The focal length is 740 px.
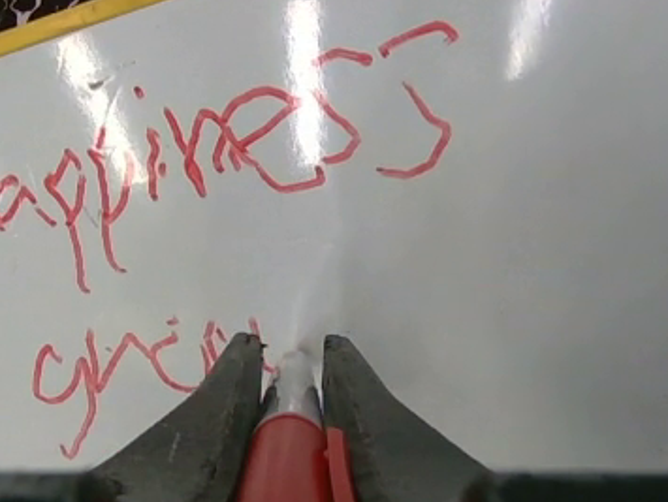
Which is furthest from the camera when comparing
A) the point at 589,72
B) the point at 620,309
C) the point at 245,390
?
the point at 620,309

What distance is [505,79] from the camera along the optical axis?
184 mm

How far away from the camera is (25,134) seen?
0.207 meters

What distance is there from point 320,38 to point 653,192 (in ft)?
0.304

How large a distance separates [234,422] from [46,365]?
0.536ft

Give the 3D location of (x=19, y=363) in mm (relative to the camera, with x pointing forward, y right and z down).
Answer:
(239, -104, 37)

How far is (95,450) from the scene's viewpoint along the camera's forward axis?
249 mm

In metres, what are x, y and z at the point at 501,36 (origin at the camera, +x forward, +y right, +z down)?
(0.181, 0.040, -0.052)

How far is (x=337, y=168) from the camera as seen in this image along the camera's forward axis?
199 millimetres

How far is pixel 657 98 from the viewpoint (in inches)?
7.09

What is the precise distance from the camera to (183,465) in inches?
3.21

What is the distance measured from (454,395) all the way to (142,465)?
15.0cm

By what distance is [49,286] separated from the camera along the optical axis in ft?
0.740

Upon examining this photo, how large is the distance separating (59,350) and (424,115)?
13.8 centimetres

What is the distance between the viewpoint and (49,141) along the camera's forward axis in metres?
0.207

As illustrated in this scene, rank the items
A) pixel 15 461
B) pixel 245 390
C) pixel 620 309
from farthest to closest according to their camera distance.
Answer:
1. pixel 15 461
2. pixel 620 309
3. pixel 245 390

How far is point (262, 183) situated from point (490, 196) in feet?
0.201

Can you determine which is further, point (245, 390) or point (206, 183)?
point (206, 183)

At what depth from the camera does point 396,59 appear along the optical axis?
0.186 metres

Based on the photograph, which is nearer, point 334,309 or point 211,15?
point 211,15

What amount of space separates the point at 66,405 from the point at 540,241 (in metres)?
0.161

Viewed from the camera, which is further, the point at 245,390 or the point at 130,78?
the point at 130,78

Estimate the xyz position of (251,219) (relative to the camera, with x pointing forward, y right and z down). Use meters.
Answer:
(0.208, -0.023, -0.009)
